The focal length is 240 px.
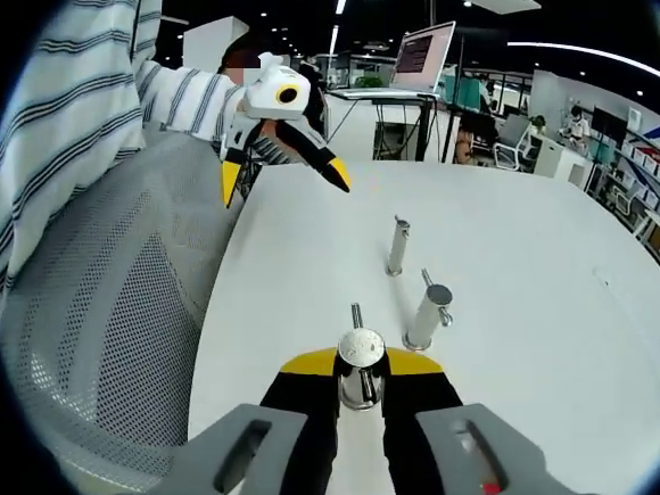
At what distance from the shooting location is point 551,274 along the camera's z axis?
0.763 ft

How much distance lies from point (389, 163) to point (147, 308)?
0.539 metres

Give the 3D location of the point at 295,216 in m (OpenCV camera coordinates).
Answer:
(-0.051, -0.045, 0.348)

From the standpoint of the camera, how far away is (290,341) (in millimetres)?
193

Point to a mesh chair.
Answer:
(106, 306)

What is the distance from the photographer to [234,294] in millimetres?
234

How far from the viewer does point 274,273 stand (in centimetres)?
25.8

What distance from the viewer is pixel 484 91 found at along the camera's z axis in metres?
1.245

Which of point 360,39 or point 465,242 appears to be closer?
point 465,242

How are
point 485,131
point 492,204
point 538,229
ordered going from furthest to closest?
point 485,131 > point 492,204 > point 538,229

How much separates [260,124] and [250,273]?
0.183 meters

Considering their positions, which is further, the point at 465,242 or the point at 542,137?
the point at 542,137

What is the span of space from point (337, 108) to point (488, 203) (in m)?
1.753

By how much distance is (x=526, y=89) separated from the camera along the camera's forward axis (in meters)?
3.111

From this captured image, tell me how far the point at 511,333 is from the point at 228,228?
39.7 centimetres

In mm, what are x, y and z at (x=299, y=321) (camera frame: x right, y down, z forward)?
(-28, 66, 210)

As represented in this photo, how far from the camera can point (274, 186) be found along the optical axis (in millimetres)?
436

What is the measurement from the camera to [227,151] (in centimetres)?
22.7
